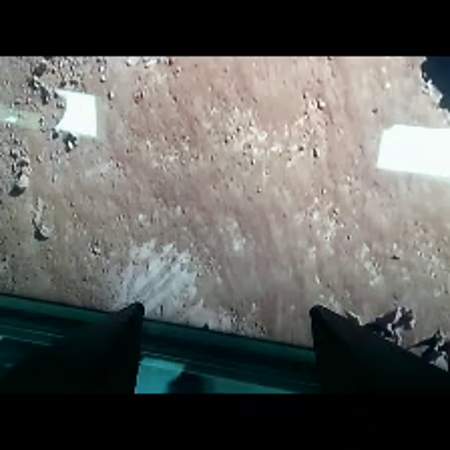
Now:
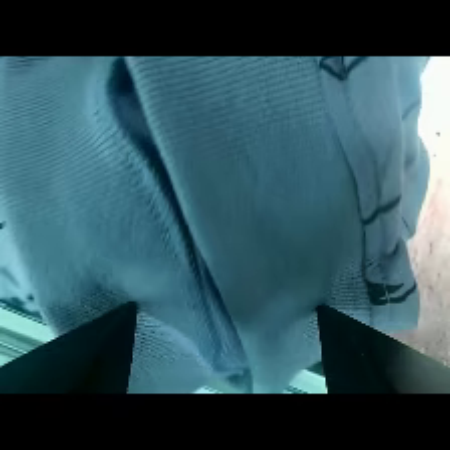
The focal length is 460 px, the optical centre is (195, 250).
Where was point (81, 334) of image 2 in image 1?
on the gripper
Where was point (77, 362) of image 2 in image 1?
on the gripper
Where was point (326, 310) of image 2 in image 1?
on the gripper
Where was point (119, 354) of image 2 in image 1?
on the gripper
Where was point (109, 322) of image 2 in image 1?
on the gripper
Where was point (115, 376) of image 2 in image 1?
on the gripper
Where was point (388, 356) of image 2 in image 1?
on the gripper
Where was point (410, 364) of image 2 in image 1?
on the gripper
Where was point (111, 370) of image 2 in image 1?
on the gripper
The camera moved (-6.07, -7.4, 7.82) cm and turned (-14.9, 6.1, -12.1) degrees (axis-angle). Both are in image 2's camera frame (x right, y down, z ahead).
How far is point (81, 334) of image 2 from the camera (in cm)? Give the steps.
Same point in image 1: it moves with the camera, so can't triangulate
Depth ≈ 13.3 cm
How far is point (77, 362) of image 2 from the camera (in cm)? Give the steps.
Same point in image 1: it moves with the camera, so can't triangulate
Depth ≈ 11.7 cm
